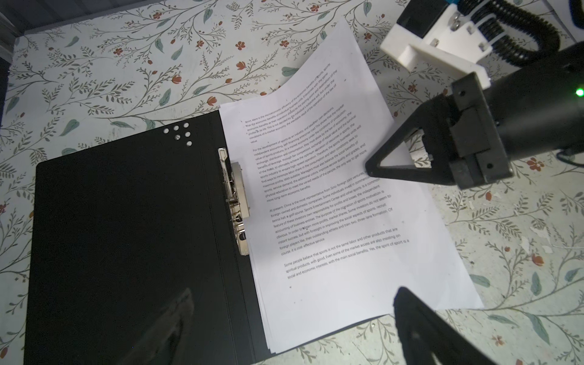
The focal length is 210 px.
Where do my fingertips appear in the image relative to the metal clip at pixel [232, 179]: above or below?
below
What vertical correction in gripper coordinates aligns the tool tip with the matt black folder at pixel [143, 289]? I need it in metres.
down by 0.129
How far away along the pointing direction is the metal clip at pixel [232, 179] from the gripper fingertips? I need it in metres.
0.184
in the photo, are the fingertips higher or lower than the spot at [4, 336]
higher
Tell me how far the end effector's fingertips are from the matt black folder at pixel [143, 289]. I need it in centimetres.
24.2
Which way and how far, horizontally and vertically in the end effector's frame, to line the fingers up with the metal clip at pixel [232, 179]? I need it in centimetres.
left by 7.6 and down by 3.0
